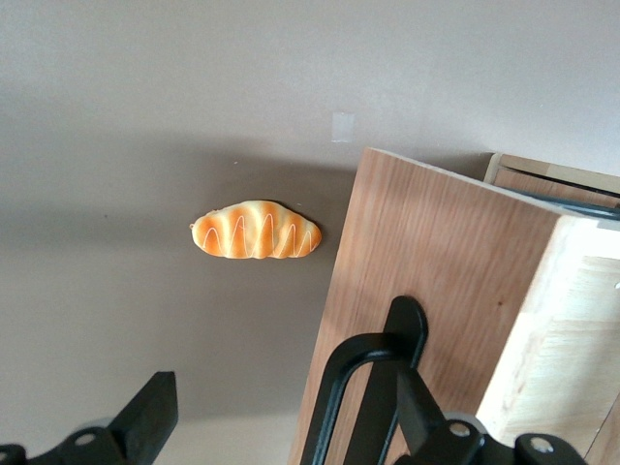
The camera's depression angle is 65 degrees.
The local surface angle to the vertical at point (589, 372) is 90 degrees.
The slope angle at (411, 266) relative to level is 87 degrees.
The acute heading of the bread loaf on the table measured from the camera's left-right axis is 8 degrees.
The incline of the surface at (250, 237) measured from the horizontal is 3 degrees.
